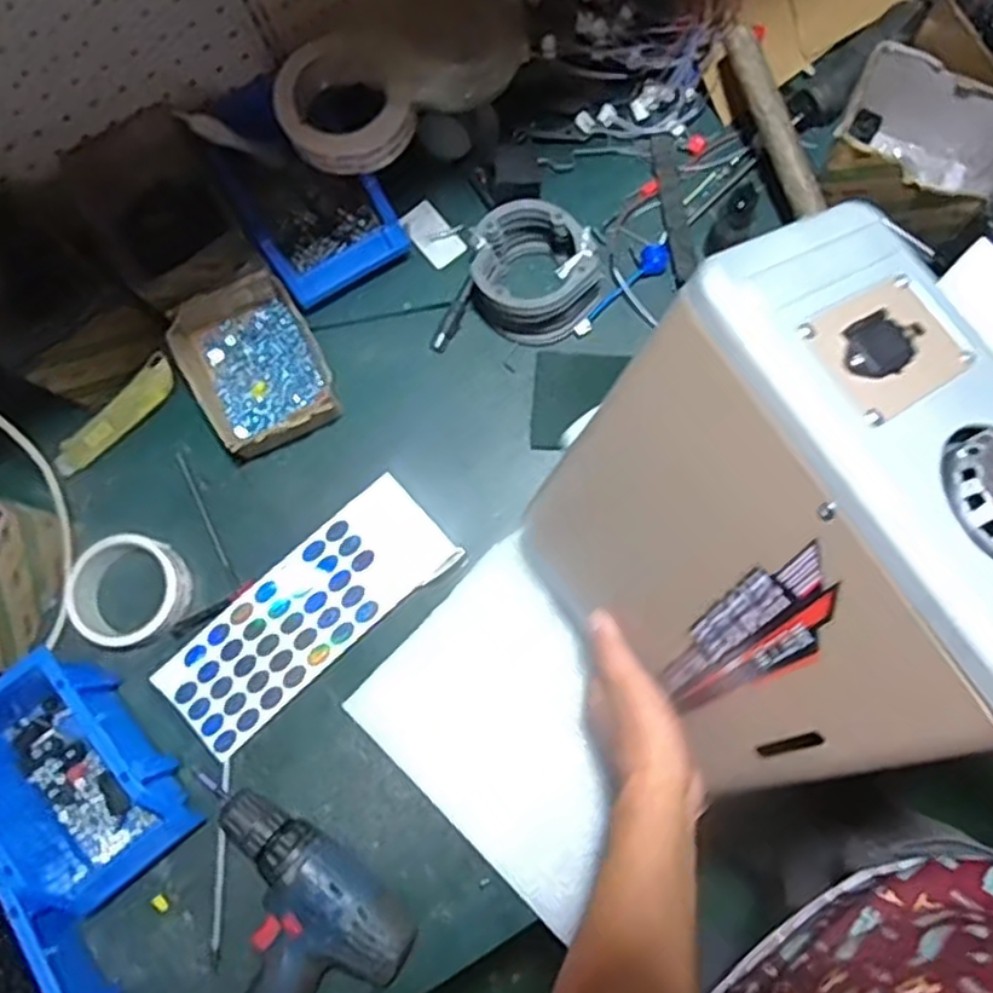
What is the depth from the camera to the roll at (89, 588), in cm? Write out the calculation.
Opposite edges: (65, 591), (192, 591)
True span parallel to the image plane ≈ 10.8 cm
Span in pixels = 192 − 65 = 127 px
Focal length ≈ 800 px
Distance from the camera = focal length × true span / span in pixels = 800 × 10.8 / 127 = 68.0 cm
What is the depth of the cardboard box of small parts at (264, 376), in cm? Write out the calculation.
Opposite edges: (211, 292), (293, 440)
True span parallel to the image plane ≈ 14.8 cm
Span in pixels = √((293 − 211)² + (440 − 292)²) = 169 px
Distance from the camera = focal length × true span / span in pixels = 800 × 14.8 / 169 = 70.1 cm
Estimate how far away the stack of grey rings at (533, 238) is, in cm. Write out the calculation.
Opposite edges: (535, 199), (535, 347)
True span parallel to the image plane ≈ 13.1 cm
Span in pixels = 347 − 199 = 148 px
Distance from the camera = focal length × true span / span in pixels = 800 × 13.1 / 148 = 70.8 cm
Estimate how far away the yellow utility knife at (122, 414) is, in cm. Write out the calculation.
Opposite edges: (59, 473), (172, 366)
True span parallel to the image plane ≈ 13.8 cm
Span in pixels = √((172 − 59)² + (473 − 366)²) = 156 px
Distance from the camera = focal length × true span / span in pixels = 800 × 13.8 / 156 = 70.8 cm
